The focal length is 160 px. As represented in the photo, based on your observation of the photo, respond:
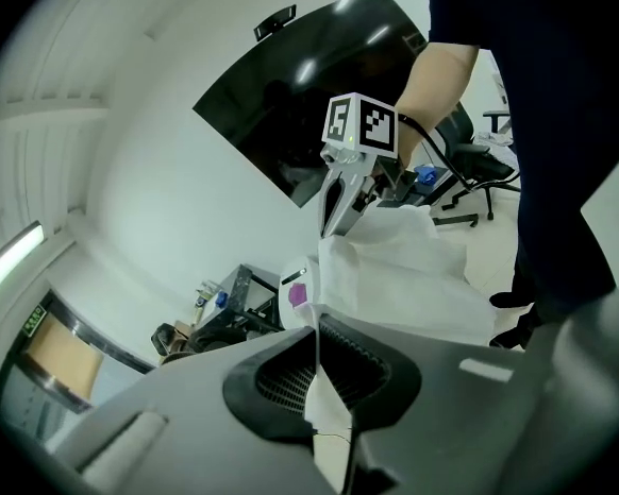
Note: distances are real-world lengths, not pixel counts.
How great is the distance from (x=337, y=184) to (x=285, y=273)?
1.309 m

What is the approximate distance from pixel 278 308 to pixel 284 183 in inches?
47.11

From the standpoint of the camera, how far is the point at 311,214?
4.253 feet

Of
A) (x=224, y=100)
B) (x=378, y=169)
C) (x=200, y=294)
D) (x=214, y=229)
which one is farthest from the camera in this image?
(x=200, y=294)

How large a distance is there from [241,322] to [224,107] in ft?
6.612

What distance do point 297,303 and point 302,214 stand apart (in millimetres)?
703

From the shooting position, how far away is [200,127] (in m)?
0.822

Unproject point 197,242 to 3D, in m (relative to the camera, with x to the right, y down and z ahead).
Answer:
(-1.023, -0.033, 1.305)

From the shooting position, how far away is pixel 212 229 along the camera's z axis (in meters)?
1.259

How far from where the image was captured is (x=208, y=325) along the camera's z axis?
121.2cm

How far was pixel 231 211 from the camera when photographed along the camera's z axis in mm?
1198

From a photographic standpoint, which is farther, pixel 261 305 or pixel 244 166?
pixel 261 305

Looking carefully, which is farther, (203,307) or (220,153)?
(203,307)

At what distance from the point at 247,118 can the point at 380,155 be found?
66.2 centimetres

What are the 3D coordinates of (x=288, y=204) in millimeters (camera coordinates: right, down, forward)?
(-164, -338, 1227)

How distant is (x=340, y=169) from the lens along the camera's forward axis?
209mm

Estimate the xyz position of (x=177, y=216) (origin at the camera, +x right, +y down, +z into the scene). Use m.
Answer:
(-1.135, -0.252, 1.144)

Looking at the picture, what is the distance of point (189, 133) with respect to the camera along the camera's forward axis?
824mm

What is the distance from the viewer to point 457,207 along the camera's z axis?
43.04 inches

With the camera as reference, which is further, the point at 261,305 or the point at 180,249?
the point at 261,305

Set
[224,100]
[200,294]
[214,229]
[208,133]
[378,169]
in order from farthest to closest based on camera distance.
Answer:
[200,294]
[214,229]
[208,133]
[224,100]
[378,169]

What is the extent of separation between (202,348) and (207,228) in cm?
95.7

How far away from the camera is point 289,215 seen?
50.30 inches
